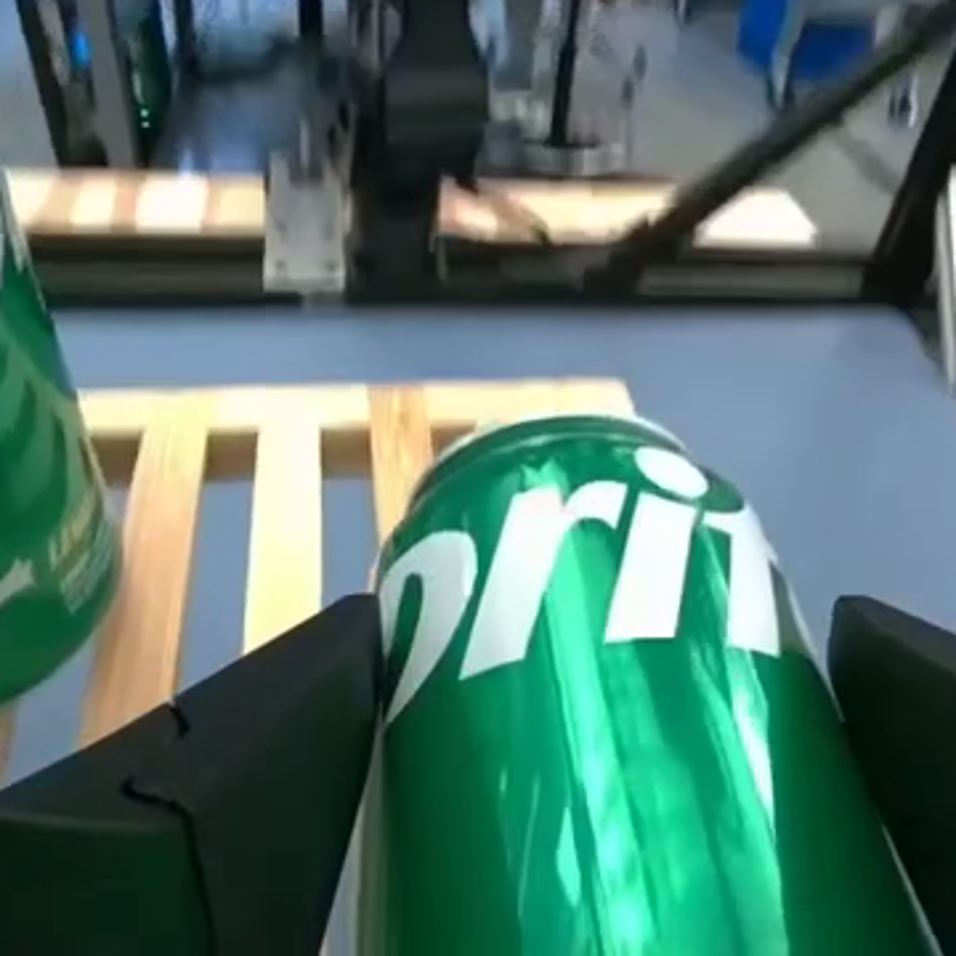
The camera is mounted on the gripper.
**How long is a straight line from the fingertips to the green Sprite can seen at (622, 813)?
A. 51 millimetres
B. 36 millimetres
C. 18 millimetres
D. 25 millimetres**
B.

